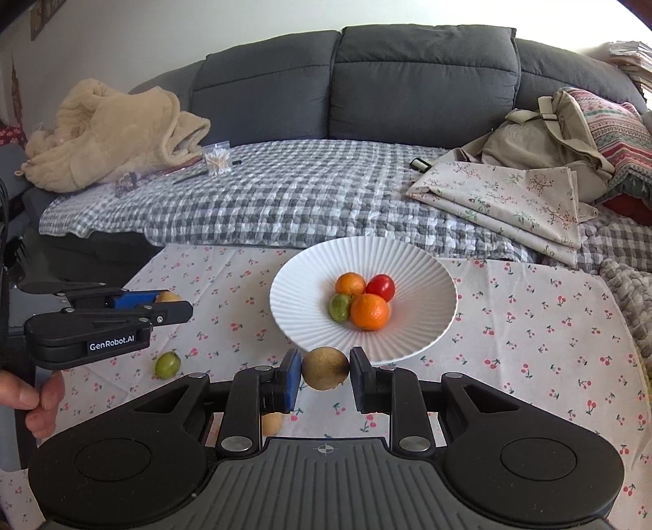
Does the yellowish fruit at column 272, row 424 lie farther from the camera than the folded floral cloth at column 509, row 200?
no
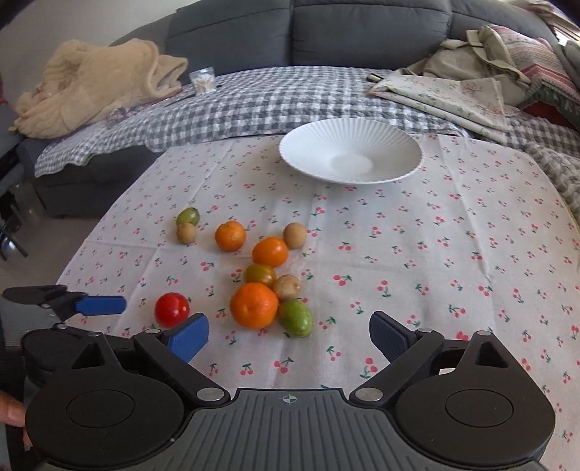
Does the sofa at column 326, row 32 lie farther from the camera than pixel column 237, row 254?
yes
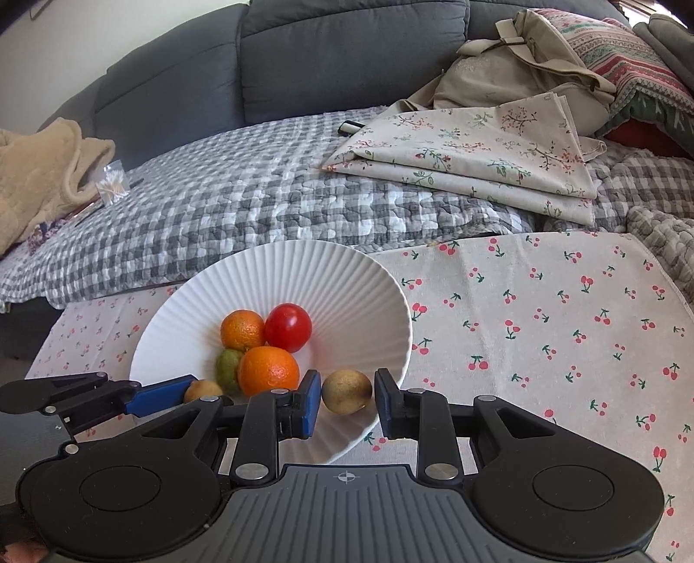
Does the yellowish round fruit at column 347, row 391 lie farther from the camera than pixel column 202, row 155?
no
